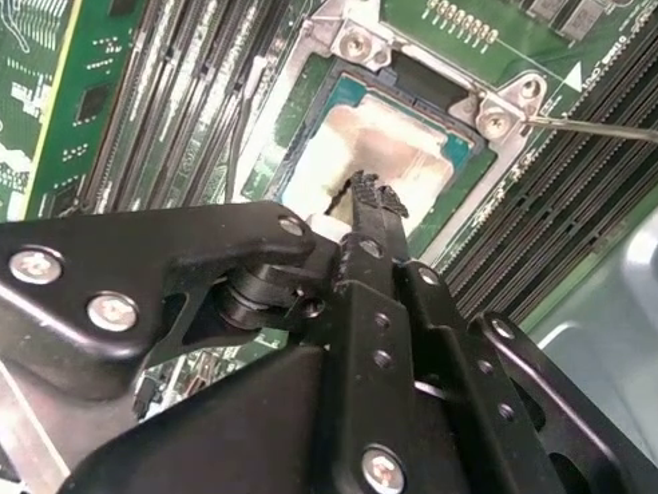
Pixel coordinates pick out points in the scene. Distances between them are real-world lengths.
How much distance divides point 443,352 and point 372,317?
0.056 ft

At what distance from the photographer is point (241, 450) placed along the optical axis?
0.06m

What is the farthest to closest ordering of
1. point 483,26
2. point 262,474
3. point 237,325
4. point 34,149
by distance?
point 34,149 > point 483,26 > point 237,325 > point 262,474

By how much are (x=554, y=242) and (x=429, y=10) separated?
3.50 inches

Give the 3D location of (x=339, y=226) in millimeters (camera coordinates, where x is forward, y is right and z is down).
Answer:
(145, 3, -5)

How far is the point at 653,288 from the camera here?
0.550ft

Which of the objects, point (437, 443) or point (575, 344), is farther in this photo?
point (575, 344)

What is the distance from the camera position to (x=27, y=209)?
0.14 meters

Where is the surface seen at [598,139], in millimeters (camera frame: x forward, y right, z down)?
(159, 81, -32)

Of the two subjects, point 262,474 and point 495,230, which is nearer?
point 262,474

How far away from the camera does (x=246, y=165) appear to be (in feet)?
0.55

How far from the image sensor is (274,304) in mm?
110

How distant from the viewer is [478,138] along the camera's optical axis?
0.518 ft

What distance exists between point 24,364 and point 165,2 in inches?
4.31

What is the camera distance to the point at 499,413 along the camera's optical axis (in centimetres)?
8.4

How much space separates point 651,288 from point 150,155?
0.539 ft

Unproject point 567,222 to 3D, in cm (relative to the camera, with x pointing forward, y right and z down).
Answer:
(17.4, 7.9, -0.8)

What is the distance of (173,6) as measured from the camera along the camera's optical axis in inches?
5.55

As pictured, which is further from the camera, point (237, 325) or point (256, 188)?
point (256, 188)

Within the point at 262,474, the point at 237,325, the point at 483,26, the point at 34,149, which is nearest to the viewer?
the point at 262,474

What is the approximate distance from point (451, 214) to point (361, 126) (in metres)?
0.04

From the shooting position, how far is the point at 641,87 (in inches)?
5.97

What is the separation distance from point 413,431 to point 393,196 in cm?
9.7
